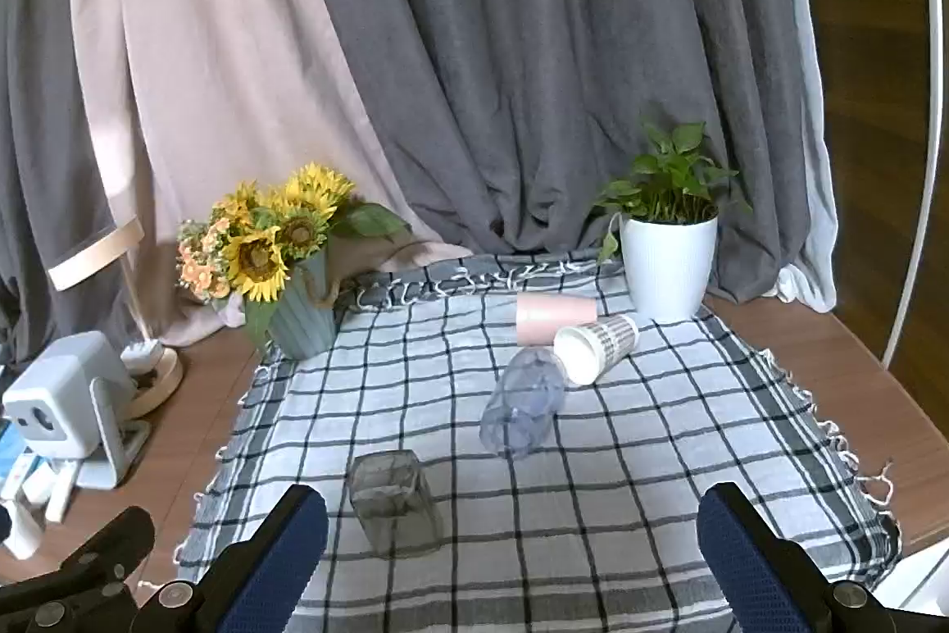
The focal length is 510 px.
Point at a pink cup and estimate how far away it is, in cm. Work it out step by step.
Pixel: (542, 314)
Edges: (516, 318), (595, 318)
Span in the image = 595 − 516 = 79 px
Actual span ≈ 10.1 cm
Distance from the camera = focal length × actual span / span in the image = 510 × 10.1 / 79 = 65.2 cm
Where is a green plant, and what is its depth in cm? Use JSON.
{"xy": [674, 184], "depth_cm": 61.0}
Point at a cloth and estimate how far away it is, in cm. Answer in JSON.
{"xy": [569, 569], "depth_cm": 39.7}
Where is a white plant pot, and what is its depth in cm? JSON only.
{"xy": [665, 258], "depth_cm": 63.3}
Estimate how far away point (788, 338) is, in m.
0.634
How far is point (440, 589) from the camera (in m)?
0.393
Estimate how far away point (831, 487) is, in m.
0.413
